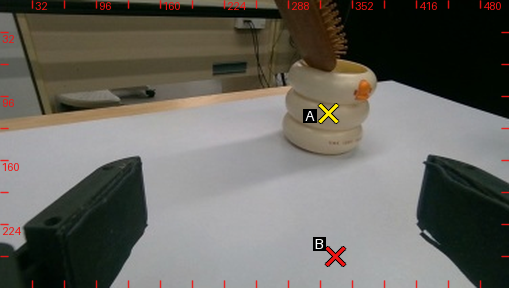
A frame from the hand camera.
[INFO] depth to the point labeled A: 33.2 centimeters.
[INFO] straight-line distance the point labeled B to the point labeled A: 16.4 centimeters.
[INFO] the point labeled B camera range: 22.2 centimeters.
